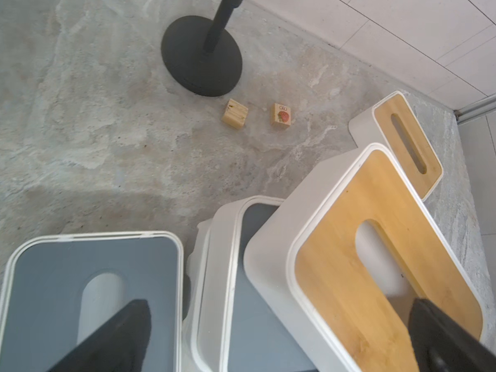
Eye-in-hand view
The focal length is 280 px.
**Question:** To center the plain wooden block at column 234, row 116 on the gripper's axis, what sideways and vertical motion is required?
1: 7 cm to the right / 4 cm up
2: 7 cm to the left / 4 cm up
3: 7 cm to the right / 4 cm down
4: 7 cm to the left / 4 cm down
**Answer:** 4

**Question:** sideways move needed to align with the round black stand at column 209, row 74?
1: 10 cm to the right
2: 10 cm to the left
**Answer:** 2

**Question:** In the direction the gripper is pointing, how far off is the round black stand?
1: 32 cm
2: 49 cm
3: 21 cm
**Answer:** 1

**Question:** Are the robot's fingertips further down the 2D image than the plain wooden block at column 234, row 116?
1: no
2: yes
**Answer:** 2

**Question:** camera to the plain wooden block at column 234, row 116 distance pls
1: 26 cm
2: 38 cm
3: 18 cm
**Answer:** 2

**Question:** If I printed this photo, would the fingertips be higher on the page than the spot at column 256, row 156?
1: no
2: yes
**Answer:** 1

